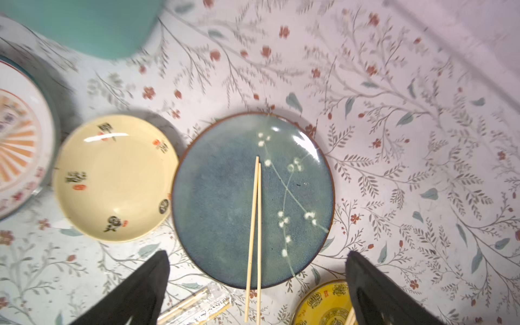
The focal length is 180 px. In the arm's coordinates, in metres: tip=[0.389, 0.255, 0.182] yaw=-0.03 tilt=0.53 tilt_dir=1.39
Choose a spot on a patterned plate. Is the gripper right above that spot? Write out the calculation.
Patterned plate: at (212, 194)
Spot straight below the gripper: (248, 204)
Offset right in the picture ≈ -0.051 m
Offset up in the picture ≈ 0.013 m
Picture right, in the arm's axes = (cos(yaw), sin(yaw)) = (cos(-0.03), sin(-0.03)) = (1.000, -0.030)
Picture up, in the arm's axes = (-sin(yaw), cos(yaw)) = (0.030, 1.000)
Move = offset right * picture right + offset up * picture up = -0.051 * (1.000, -0.030) + 0.013 * (0.030, 1.000) = (-0.051, 0.015) m
Goal = tip + move = (0.389, 0.255) + (-0.051, 0.015) = (0.338, 0.270) m
Length of the move = sqrt((-0.051)^2 + 0.015^2) = 0.053 m
Lined up (within 0.02 m)? 0.053 >= 0.02, so no
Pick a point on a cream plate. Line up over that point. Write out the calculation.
Cream plate: at (118, 161)
Spot straight below the gripper: (248, 204)
Offset right in the picture ≈ -0.179 m
Offset up in the picture ≈ 0.054 m
Picture right, in the arm's axes = (cos(yaw), sin(yaw)) = (cos(-0.03), sin(-0.03)) = (1.000, -0.030)
Picture up, in the arm's axes = (-sin(yaw), cos(yaw)) = (0.030, 1.000)
Move = offset right * picture right + offset up * picture up = -0.179 * (1.000, -0.030) + 0.054 * (0.030, 1.000) = (-0.177, 0.059) m
Goal = tip + move = (0.389, 0.255) + (-0.177, 0.059) = (0.212, 0.314) m
Length of the move = sqrt((-0.177)^2 + 0.059^2) = 0.187 m
Lined up before moving (within 0.02 m)? 0.187 >= 0.02, so no
